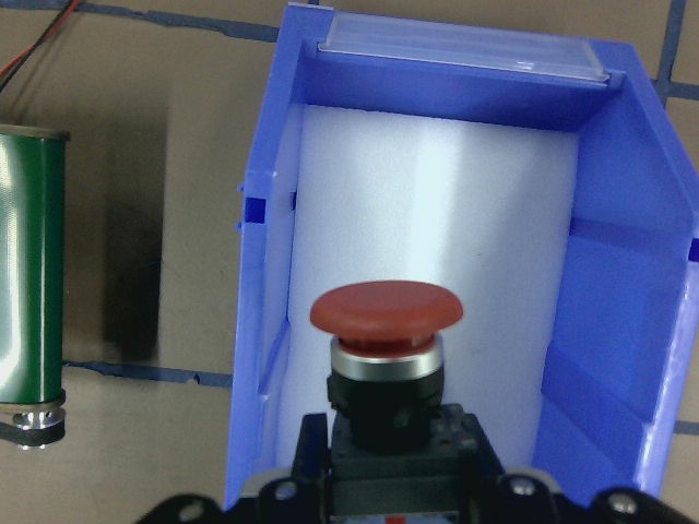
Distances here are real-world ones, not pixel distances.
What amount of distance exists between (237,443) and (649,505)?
0.17 m

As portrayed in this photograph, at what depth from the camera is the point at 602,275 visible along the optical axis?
288 mm

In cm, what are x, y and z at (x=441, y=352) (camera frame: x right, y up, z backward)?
(2.5, -2.5, -14.2)

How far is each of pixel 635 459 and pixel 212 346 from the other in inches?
10.44

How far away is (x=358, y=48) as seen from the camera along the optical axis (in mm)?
270

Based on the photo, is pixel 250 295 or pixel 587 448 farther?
pixel 587 448

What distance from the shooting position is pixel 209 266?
1.150 ft

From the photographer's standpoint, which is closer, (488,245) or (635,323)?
(635,323)

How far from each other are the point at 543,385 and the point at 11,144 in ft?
1.14

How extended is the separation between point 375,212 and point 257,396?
147mm

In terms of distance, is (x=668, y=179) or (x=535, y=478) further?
(x=668, y=179)

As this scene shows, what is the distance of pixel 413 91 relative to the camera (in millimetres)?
293

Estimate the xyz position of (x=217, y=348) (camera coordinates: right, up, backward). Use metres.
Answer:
(-0.095, -0.062, -0.360)

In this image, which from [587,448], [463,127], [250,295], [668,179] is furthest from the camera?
[463,127]

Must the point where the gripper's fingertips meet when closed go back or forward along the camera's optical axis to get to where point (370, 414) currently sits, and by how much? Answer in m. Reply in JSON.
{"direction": "back", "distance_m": 0.028}

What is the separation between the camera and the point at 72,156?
13.24 inches

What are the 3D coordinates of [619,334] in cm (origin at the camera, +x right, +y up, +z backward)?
(14.2, -3.8, -26.8)

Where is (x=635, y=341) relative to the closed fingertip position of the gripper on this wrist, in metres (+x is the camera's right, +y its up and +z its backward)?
(0.131, 0.018, -0.095)

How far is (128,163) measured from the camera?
1.109ft

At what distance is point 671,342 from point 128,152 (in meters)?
0.33

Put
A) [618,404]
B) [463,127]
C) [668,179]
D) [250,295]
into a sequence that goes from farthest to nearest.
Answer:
[463,127] → [618,404] → [668,179] → [250,295]

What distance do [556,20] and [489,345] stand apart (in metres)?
0.22

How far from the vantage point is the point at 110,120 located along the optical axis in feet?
1.09

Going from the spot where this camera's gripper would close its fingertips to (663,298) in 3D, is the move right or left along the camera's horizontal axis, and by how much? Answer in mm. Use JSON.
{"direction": "right", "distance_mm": 135}

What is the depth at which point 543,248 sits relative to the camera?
1.084ft

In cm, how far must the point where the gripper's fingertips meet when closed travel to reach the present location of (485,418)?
20.9

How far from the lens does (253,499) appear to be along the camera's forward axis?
0.362 ft
